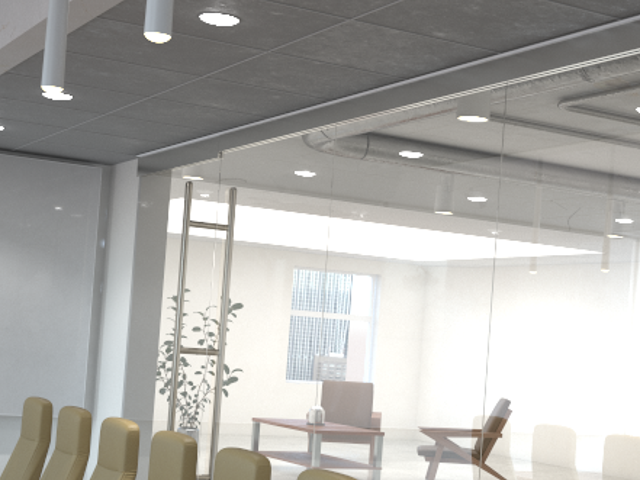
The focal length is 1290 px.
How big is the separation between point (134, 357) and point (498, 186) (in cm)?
586

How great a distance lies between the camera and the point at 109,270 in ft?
42.5

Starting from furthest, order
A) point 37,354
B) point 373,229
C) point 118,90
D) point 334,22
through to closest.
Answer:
point 37,354 → point 118,90 → point 373,229 → point 334,22

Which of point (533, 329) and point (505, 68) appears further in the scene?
point (505, 68)

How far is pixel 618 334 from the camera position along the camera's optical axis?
19.4ft

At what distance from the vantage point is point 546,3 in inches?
234

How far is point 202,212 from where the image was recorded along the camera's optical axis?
10.8m

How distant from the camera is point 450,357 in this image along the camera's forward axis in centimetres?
718

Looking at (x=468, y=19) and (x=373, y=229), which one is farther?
(x=373, y=229)

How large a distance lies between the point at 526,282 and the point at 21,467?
3449mm

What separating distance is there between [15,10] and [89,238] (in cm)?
536

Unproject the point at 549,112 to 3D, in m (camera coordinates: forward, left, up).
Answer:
(6.59, -1.18, 0.66)

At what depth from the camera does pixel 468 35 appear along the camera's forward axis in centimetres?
666

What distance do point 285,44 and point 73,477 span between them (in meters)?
2.68

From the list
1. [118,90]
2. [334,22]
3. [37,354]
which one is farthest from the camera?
[37,354]

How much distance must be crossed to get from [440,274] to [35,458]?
2734 mm

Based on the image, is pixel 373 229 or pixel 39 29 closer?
pixel 39 29

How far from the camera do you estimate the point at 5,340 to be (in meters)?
12.5

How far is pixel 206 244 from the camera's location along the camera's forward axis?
10641mm

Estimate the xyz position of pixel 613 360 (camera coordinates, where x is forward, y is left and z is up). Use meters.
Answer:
(5.92, -1.37, -0.56)

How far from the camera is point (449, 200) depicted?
24.2 feet

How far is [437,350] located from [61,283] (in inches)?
248

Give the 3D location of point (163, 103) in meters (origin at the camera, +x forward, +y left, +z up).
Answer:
(9.45, 1.11, 0.97)
